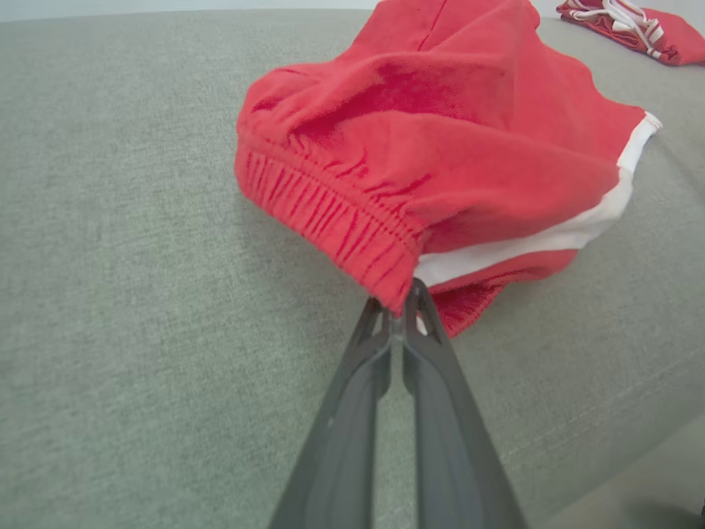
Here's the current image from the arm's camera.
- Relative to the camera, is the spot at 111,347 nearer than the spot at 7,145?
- Yep.
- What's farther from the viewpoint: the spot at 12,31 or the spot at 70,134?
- As for the spot at 12,31 and the spot at 70,134, the farther away is the spot at 12,31.
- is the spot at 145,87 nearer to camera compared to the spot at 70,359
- Nope.
